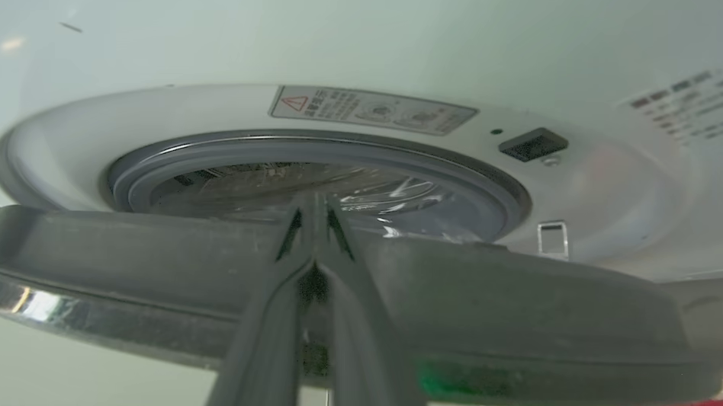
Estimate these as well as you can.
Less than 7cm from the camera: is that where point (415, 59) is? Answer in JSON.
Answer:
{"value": false}
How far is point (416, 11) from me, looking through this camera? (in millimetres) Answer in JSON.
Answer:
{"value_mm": 104}
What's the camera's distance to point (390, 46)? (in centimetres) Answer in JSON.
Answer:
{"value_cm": 11.5}
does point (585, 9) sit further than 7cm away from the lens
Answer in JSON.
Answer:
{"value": true}
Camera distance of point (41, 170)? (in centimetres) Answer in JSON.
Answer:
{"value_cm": 20.4}
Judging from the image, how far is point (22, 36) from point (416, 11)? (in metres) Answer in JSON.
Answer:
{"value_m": 0.122}
